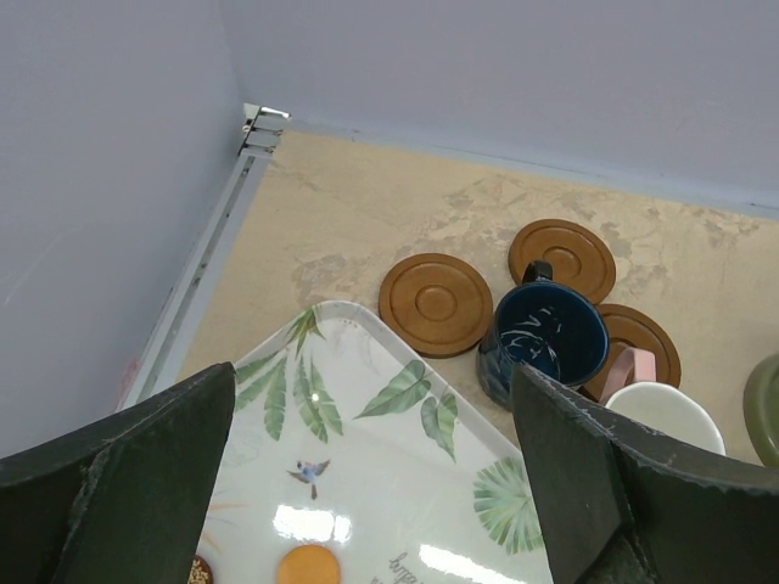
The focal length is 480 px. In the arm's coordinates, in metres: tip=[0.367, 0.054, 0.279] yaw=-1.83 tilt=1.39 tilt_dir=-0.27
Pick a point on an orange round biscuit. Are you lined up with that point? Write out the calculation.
Orange round biscuit: pixel (309, 565)
Spot straight below the gripper: (363, 499)
Offset right in the picture ≈ -0.038 m
Offset up in the picture ≈ -0.045 m
Picture right, in the arm's axes = (cos(yaw), sin(yaw)) = (cos(-1.83), sin(-1.83)) = (-0.256, -0.967)
Picture up, in the arm's axes = (-sin(yaw), cos(yaw)) = (0.967, -0.256)
Move = offset right × picture right + offset up × picture up = -0.038 × (-0.256, -0.967) + (-0.045) × (0.967, -0.256) = (-0.034, 0.048) m
New position = tip + move = (0.367, 0.054) + (-0.034, 0.048) = (0.333, 0.102) m
Distance to move = √((-0.034)² + 0.048²) = 0.059 m
Lined up (within 0.02 m)? 0.059 ≥ 0.02, so no
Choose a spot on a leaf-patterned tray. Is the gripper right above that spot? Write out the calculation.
Leaf-patterned tray: pixel (358, 456)
Spot straight below the gripper: (363, 499)
Offset right in the picture ≈ -0.006 m
Offset up in the picture ≈ 0.031 m
Picture right, in the arm's axes = (cos(yaw), sin(yaw)) = (cos(-1.83), sin(-1.83)) = (-0.256, -0.967)
Picture up, in the arm's axes = (-sin(yaw), cos(yaw)) = (0.967, -0.256)
Move = offset right × picture right + offset up × picture up = -0.006 × (-0.256, -0.967) + 0.031 × (0.967, -0.256) = (0.032, -0.002) m
New position = tip + move = (0.367, 0.054) + (0.032, -0.002) = (0.399, 0.052) m
Distance to move = √(0.032² + (-0.002)²) = 0.032 m
Lined up (within 0.02 m)? 0.032 ≥ 0.02, so no
